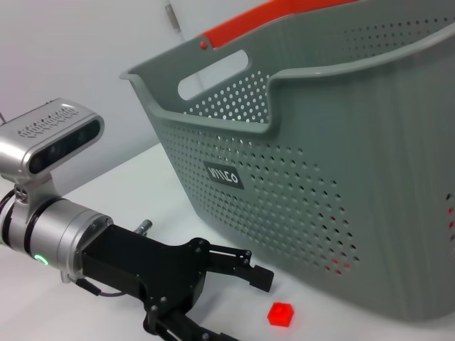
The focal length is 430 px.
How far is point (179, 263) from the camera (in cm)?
33.2
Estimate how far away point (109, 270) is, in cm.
33.2
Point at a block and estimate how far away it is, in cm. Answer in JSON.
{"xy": [281, 313], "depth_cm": 35.0}
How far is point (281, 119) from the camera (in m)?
0.262
